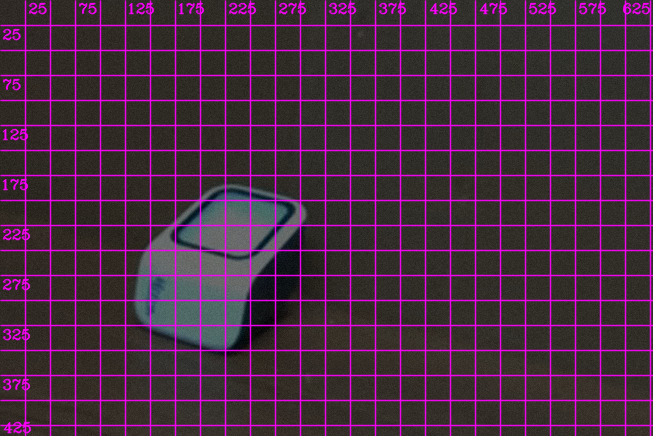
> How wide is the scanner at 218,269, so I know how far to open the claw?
about 11 cm
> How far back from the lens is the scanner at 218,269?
about 56 cm
